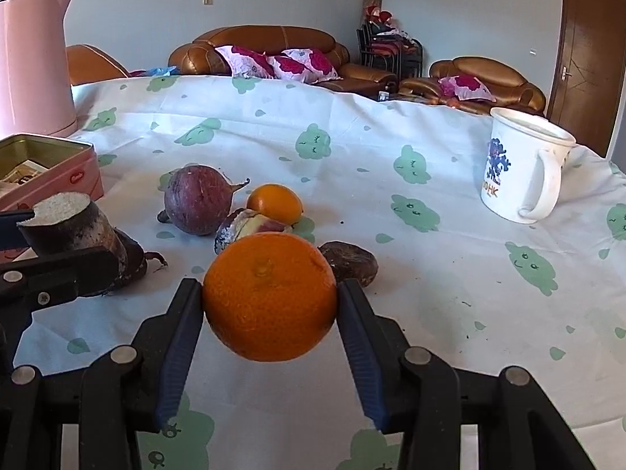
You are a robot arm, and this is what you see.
distance camera to the orange at pixel (x=269, y=294): 0.103 meters.
the orange at pixel (x=269, y=294) real width: 0.043 meters.
